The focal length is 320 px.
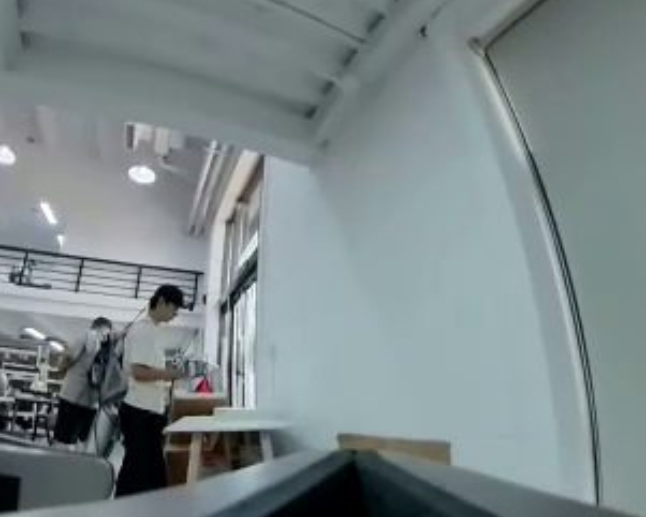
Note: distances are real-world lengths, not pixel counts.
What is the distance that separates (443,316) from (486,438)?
0.404 m

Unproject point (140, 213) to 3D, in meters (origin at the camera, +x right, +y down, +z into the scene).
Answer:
(-3.925, -1.022, 6.627)

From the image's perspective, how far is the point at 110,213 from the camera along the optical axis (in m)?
6.330

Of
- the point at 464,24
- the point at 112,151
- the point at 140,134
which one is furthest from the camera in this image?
the point at 112,151

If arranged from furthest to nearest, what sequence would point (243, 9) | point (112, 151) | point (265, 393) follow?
point (112, 151)
point (265, 393)
point (243, 9)

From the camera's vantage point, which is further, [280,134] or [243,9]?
[280,134]

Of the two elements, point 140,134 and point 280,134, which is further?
point 140,134

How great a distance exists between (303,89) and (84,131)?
18.559 feet

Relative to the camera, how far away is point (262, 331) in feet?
8.808

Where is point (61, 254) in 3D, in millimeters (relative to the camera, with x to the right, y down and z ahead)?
(-5187, -197, 5606)

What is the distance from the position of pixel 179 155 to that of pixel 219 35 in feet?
16.042

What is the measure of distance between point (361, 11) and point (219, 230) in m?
5.637

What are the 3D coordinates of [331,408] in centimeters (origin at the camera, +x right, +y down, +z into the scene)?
(3.5, 74.5, 150.7)

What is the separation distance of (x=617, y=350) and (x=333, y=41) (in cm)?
187.3

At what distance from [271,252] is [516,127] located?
7.006 feet

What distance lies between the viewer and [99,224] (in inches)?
242.77

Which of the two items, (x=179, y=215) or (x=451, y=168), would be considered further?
(x=179, y=215)

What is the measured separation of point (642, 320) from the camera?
60.2 centimetres

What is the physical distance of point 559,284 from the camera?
0.798 metres

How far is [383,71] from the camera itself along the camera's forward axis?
1583mm

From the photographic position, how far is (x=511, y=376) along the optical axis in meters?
0.735

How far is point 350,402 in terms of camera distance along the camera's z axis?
137.5cm

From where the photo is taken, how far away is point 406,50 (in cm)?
144.8
